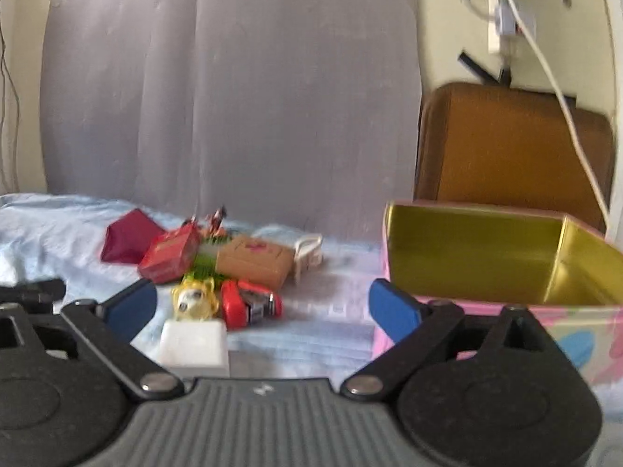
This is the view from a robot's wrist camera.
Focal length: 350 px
Before the grasp: does the tan box seen at (251, 259) fit within a 40 millimeters grip aperture? Write 1 for yes and 0 for no. -> 0
Distance of the tan box seen at (251, 259) from the lens? -> about 324 millimeters
Say how far the grey sheet seen at (234, 57) is from the brown woven cushion seen at (496, 145). -> about 410 millimeters
I'm trying to tell which is farther from the camera, the brown woven cushion or the grey sheet seen at (234, 57). -> the grey sheet
